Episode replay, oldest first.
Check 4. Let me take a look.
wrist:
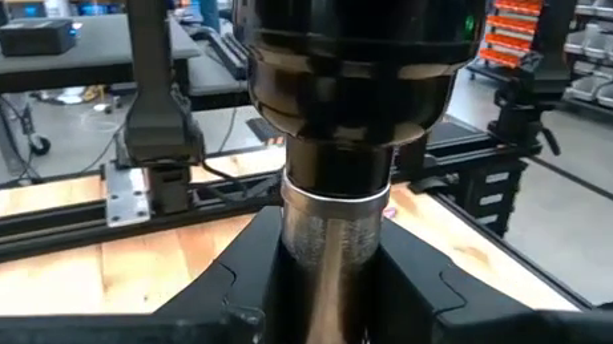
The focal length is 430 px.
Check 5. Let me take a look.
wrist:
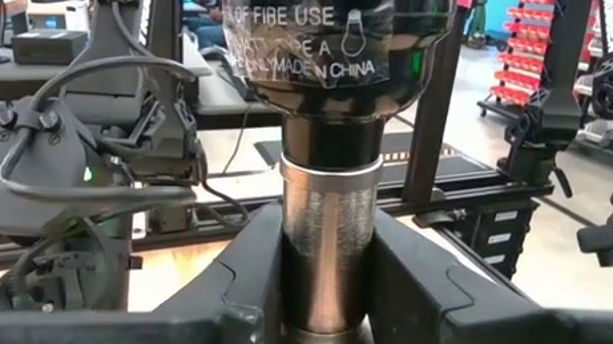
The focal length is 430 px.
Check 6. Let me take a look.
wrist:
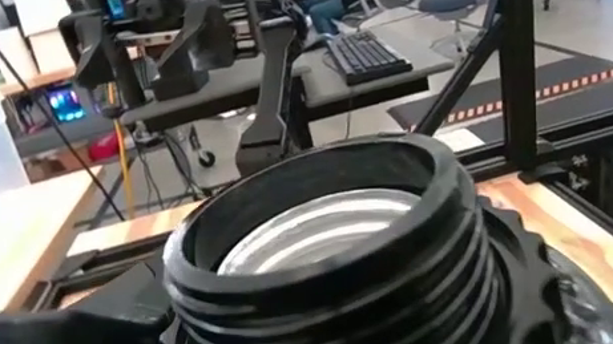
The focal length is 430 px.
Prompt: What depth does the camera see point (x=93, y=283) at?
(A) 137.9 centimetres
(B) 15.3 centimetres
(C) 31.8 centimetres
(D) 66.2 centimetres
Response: (D)

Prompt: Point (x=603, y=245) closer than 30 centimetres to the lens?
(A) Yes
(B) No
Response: (B)

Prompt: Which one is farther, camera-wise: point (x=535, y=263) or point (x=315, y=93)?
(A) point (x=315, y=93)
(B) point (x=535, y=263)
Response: (A)

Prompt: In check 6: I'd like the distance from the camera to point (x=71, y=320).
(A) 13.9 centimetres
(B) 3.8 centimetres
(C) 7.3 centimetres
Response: (B)

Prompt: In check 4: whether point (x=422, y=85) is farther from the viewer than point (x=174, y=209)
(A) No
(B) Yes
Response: (A)

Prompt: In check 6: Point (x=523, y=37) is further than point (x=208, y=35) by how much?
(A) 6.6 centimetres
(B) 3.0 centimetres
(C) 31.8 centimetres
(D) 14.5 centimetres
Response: (D)

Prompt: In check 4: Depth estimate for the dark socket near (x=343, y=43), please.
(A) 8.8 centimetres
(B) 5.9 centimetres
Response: (B)

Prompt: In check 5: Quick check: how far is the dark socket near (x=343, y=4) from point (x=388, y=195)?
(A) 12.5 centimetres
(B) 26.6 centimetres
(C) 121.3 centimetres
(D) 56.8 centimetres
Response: (D)

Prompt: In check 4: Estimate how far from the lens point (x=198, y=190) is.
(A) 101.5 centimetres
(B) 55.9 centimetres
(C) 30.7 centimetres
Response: (B)

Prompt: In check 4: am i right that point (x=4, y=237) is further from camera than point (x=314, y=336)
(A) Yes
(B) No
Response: (A)

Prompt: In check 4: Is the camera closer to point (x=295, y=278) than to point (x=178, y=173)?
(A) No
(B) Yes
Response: (B)

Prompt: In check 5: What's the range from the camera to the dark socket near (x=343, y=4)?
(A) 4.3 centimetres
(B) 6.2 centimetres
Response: (B)

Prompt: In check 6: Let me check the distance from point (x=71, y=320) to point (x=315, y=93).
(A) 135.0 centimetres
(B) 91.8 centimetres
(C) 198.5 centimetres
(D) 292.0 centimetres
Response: (B)

